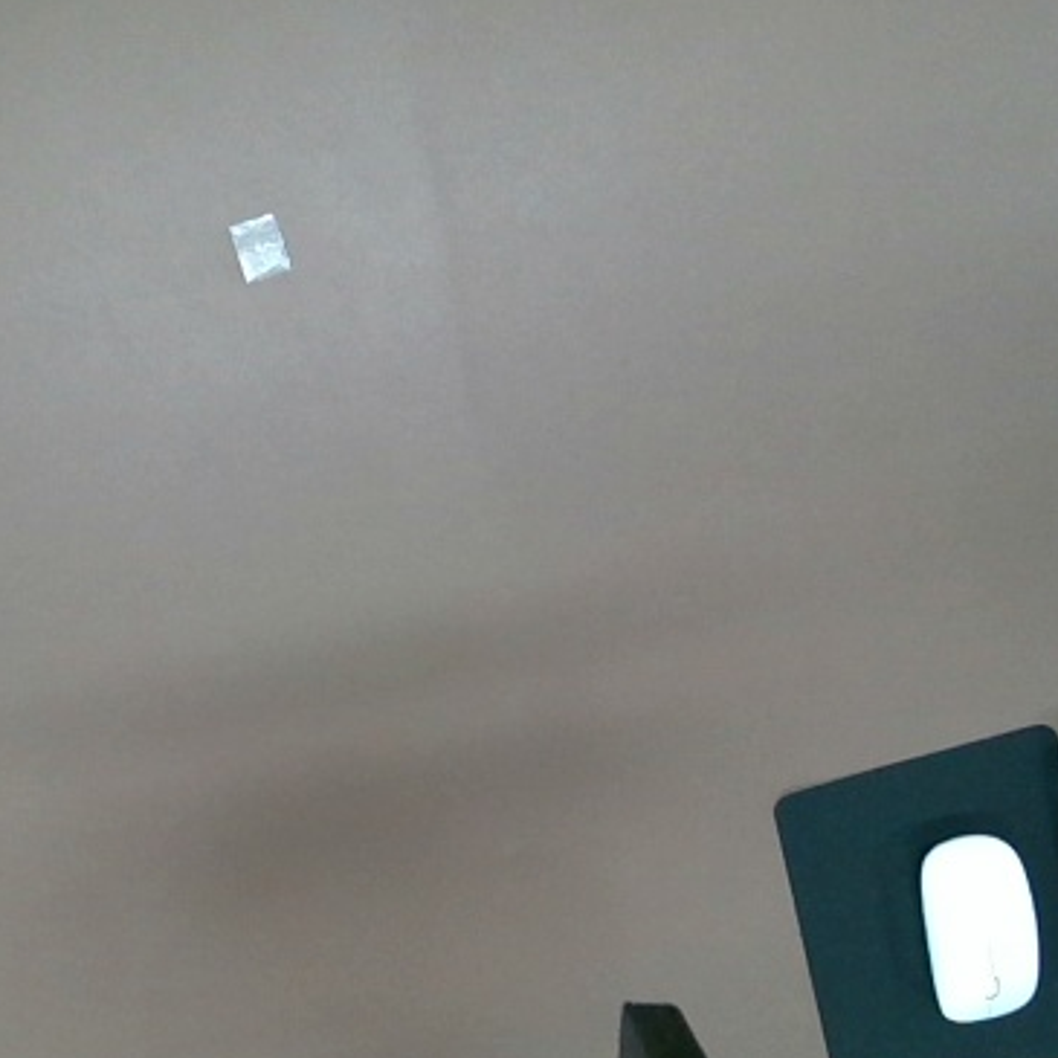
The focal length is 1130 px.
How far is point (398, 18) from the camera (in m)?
0.56
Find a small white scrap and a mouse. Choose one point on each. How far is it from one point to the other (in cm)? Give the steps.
Small white scrap: at (259, 239), depth ≈ 57.3 cm
Mouse: at (975, 885), depth ≈ 62.7 cm
Gap across the image ≈ 52.6 cm
Depth gap = 62.7 - 57.3 = 5.4 cm
Distance = sqrt(gap across the image^2 + depth gap^2) = sqrt(52.6^2 + 5.4^2) = 52.9 cm
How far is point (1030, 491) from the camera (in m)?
0.60
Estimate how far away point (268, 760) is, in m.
0.62
